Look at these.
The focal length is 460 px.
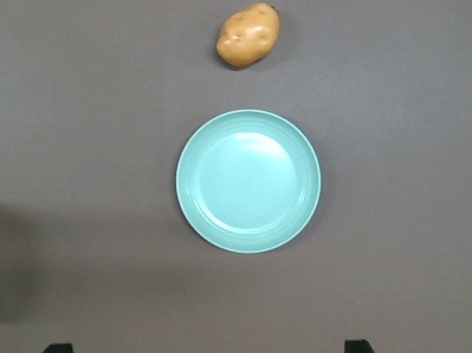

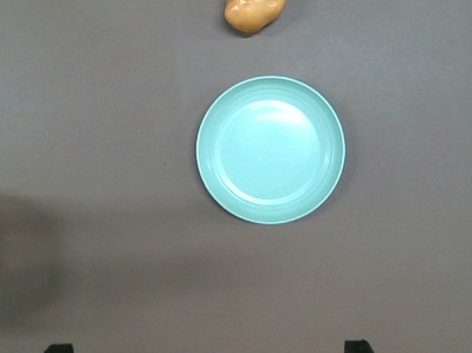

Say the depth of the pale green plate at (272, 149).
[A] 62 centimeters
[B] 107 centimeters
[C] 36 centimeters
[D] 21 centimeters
A
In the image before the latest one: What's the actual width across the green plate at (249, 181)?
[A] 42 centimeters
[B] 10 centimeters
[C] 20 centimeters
C
